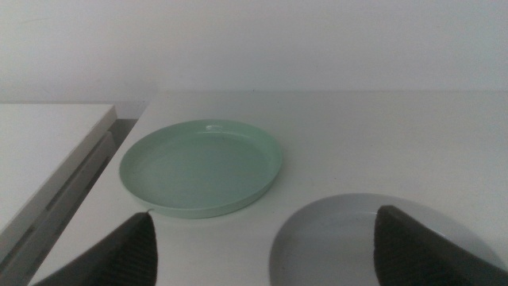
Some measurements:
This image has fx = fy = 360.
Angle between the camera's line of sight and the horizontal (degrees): 32
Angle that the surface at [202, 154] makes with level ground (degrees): 0
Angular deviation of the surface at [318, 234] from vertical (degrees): 89
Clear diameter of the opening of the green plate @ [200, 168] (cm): 18.5
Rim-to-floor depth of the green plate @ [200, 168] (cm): 1.5
